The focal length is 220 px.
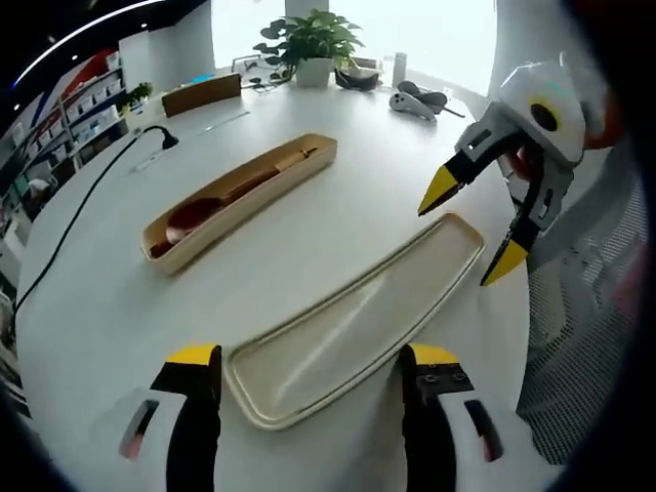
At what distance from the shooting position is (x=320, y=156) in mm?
225

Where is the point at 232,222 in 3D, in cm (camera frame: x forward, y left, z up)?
(17.1, 7.3, 2.1)

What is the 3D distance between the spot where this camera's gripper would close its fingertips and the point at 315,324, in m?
0.005

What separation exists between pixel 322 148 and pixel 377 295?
0.646ft

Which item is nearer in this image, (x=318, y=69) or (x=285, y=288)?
(x=285, y=288)

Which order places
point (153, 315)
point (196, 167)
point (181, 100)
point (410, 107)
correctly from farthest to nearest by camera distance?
point (181, 100), point (410, 107), point (196, 167), point (153, 315)

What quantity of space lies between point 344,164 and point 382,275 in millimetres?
158

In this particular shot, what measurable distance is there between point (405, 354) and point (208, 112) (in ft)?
2.26

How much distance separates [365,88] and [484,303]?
0.84 meters

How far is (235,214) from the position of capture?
0.557 ft

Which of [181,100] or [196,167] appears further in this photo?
[181,100]

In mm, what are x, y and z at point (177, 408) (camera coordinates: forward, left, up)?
(46, 48, -54)

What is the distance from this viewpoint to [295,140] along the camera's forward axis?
24.1cm

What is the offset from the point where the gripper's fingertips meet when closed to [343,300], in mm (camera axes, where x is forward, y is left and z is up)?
(15, -18, 16)

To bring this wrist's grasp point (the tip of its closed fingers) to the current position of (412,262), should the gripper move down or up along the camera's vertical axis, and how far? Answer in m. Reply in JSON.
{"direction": "up", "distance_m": 0.039}

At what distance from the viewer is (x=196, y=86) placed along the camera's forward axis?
0.51 m

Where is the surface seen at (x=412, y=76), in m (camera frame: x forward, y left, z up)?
(1.489, -0.914, 1.687)

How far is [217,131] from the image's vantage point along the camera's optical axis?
0.34m

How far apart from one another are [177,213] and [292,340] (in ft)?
0.44

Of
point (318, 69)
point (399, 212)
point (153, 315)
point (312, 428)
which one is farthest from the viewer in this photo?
point (318, 69)

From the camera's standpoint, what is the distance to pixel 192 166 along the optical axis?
0.26 metres

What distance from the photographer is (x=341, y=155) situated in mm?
269

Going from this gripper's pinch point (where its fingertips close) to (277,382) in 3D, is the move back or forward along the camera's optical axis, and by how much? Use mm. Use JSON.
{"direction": "back", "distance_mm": 20}

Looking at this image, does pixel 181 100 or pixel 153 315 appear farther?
pixel 181 100

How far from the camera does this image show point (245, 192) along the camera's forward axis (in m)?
0.19

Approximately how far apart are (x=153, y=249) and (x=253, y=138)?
0.24 meters

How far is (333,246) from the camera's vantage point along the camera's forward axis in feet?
0.55
